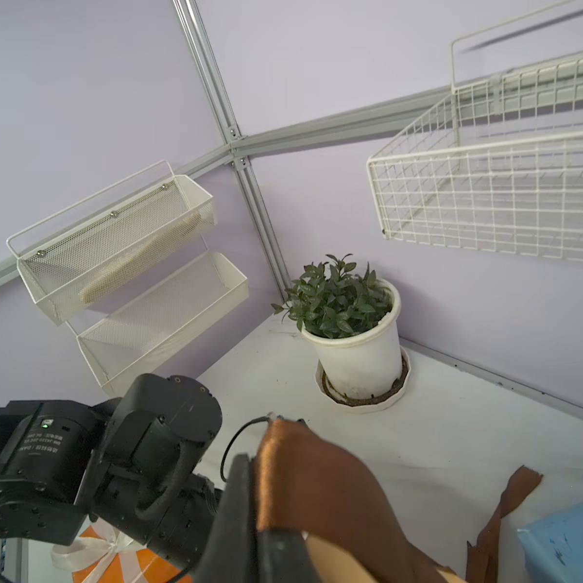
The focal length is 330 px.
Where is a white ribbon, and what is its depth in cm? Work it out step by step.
Location: (90, 549)
Edges: (51, 551), (136, 551)
Span in pixels = 136 - 51 = 85 px
True span ≈ 10.6 cm
Depth = focal length × true span / span in pixels = 330 × 10.6 / 85 = 41.2 cm
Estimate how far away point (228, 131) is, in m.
0.728
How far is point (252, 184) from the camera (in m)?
0.783
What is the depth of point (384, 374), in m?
0.527
